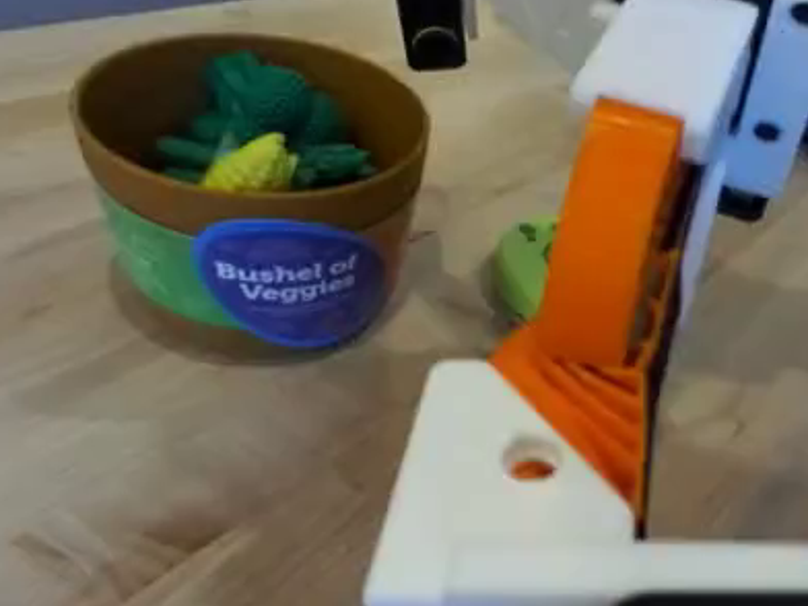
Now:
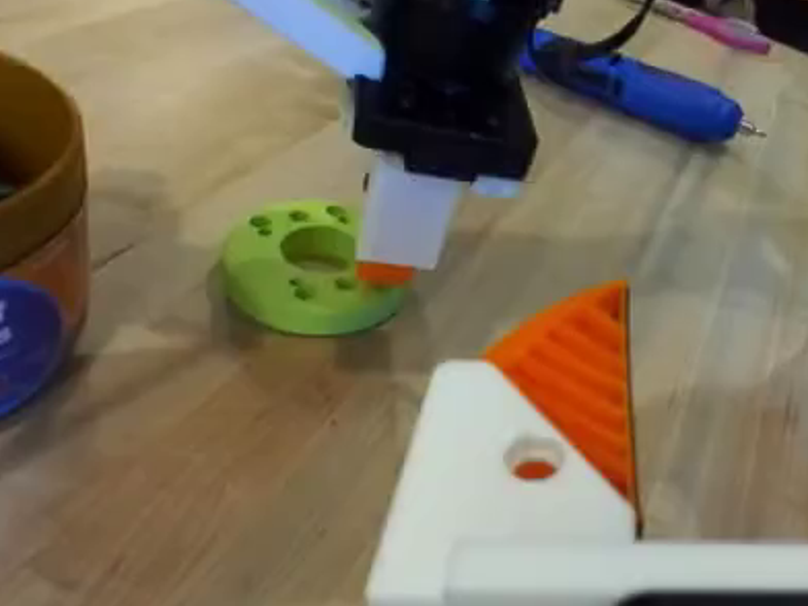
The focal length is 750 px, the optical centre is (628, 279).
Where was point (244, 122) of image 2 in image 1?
[526, 143]
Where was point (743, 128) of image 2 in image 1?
out of view
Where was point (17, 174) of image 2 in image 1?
[380, 161]
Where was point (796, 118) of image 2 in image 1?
out of view
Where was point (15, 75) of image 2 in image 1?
[387, 84]
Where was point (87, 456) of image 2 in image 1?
[381, 390]
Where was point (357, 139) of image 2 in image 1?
hidden
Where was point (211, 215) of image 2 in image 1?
[492, 216]
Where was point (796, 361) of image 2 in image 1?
out of view
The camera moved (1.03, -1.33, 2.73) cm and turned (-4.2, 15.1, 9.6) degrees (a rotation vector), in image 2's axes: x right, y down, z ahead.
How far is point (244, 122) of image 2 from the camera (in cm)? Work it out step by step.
In image 1: (526, 143)
Lens distortion: small
Without the rotation = (526, 143) rotated by (4.2, -15.1, -9.6) degrees = (280, 110)
Disparity in x = 280 - 244 = 36 px
Pixels from centre = 280 - 628 = -348 px
Depth = (focal length · move right - pixels from centre · move ahead) / disparity = (750 · 1.03 - (-348) · 2.73) / 36 = (772.5 - (-950.04)) / 36 = 1722.54 / 36 = 47.8 cm
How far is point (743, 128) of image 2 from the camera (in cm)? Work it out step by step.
In image 1: out of view, so can't triangulate
Estimated depth ≈ 69.7 cm
